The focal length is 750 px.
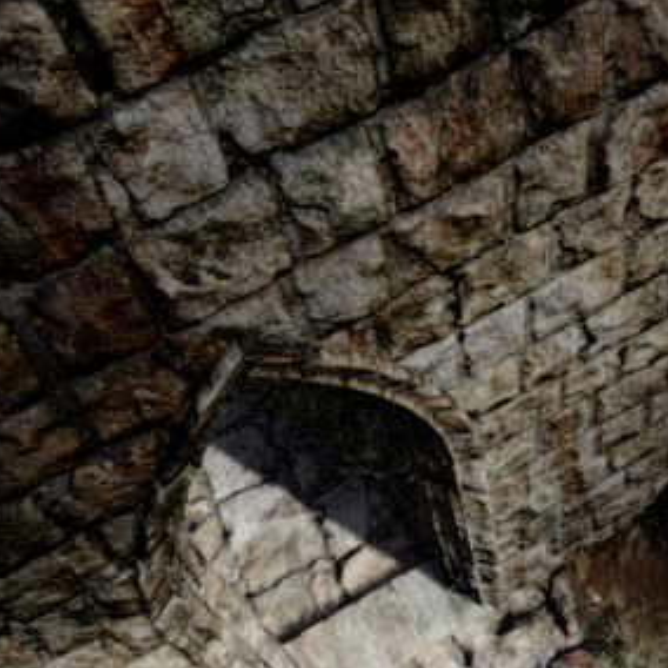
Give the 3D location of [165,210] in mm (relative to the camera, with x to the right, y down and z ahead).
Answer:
(-560, -399, 2651)

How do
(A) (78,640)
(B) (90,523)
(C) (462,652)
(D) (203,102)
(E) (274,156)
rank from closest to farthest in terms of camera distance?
(D) (203,102) → (E) (274,156) → (B) (90,523) → (A) (78,640) → (C) (462,652)

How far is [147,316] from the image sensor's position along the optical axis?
2854mm

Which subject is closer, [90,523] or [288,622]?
[90,523]

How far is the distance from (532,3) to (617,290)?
1.80 m

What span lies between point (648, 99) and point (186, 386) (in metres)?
2.25

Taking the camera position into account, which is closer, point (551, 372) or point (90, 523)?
point (90, 523)

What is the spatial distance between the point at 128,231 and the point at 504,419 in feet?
8.73

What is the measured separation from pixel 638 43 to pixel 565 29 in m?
0.36

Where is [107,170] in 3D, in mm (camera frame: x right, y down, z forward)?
(-706, -496, 2499)

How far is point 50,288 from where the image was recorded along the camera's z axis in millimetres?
2650

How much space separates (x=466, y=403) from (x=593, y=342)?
0.83m

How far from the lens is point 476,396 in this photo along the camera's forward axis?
13.7 feet

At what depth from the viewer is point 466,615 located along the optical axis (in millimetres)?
6201

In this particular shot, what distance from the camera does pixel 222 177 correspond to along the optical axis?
2.66 metres

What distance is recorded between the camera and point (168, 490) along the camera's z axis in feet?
11.0

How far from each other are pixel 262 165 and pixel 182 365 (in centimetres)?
88

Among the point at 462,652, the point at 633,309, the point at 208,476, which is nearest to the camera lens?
the point at 633,309

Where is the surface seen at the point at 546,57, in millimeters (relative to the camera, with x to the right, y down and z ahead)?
(793, -999, 2885)

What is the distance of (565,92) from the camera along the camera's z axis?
300cm

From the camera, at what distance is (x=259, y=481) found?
7873 millimetres

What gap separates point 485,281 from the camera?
3.53 m

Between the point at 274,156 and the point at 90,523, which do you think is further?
the point at 90,523
